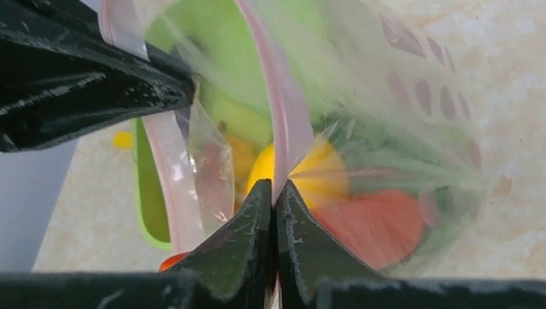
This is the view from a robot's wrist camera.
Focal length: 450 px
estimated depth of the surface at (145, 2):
0.176 m
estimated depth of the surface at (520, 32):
0.430 m
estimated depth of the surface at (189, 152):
0.198 m
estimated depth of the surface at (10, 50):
0.170 m
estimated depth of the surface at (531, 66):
0.416 m
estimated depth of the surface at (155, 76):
0.179 m
